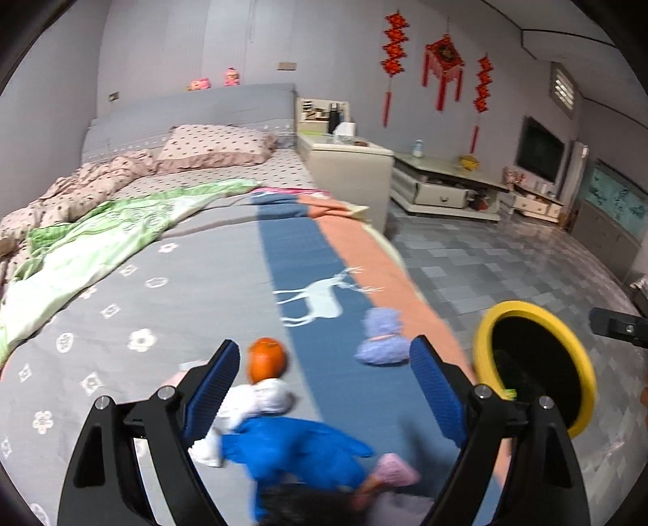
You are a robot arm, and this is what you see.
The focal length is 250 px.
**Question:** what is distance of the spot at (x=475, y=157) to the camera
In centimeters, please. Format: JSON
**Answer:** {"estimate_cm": 243.2}

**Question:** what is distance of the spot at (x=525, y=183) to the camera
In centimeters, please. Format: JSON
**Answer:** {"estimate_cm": 274.1}

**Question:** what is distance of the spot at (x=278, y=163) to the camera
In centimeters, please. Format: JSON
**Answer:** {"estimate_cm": 127.8}

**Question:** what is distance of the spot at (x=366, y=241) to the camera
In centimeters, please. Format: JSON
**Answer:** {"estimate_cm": 51.8}

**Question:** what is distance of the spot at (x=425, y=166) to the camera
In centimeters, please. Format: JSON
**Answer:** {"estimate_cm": 187.4}

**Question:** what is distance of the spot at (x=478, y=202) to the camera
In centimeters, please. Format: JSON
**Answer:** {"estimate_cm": 216.0}

